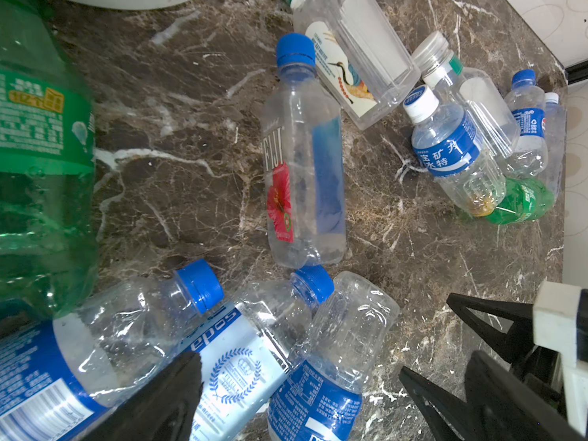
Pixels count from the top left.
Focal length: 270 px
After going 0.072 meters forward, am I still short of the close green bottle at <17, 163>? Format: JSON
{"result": false}

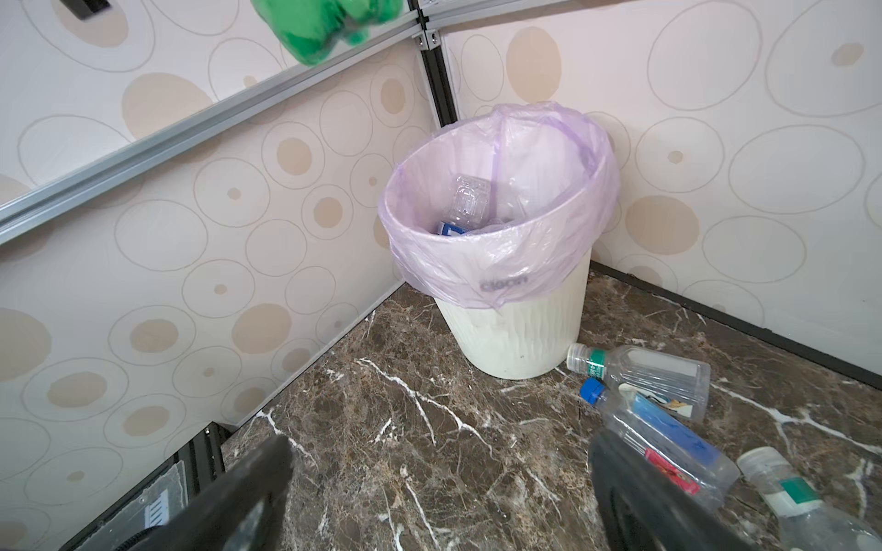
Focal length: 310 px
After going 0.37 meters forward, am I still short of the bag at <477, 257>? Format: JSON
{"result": false}

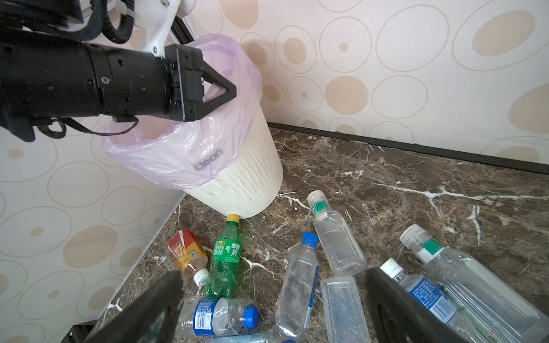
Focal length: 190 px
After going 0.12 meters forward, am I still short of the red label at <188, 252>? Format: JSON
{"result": true}

